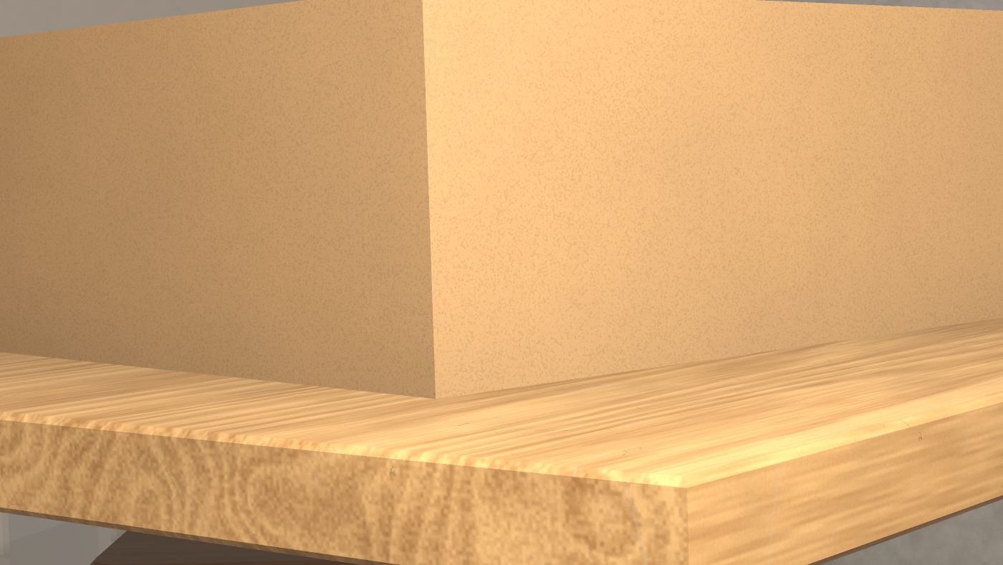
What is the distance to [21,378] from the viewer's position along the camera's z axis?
676 mm

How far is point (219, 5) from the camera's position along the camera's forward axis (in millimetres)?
4870

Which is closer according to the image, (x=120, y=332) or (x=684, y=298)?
(x=684, y=298)

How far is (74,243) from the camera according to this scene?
0.73m

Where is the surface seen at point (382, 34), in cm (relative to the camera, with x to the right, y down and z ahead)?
(-3.5, -7.3, 59.1)

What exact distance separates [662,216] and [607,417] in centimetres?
13.2

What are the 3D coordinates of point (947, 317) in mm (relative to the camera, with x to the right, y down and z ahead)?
(170, 14, 761)

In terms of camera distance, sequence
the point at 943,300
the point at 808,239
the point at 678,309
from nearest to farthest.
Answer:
the point at 678,309
the point at 808,239
the point at 943,300

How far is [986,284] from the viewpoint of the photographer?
0.78 metres

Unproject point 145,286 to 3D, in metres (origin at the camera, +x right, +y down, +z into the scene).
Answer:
(-0.124, 0.001, 0.694)

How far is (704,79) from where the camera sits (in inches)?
26.08

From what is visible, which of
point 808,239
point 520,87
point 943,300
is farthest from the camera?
point 943,300

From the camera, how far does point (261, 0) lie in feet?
16.26

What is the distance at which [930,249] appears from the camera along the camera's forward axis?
29.62 inches

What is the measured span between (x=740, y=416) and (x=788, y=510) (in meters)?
0.07

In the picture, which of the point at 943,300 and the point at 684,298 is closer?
the point at 684,298

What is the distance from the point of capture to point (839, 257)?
71.5 cm

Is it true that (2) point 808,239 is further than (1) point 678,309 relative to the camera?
Yes

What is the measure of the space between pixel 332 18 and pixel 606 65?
0.09 meters

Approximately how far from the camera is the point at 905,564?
13.040ft

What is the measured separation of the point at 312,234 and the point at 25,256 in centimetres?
17.7

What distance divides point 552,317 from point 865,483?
14.8cm

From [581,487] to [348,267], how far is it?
17.9 centimetres
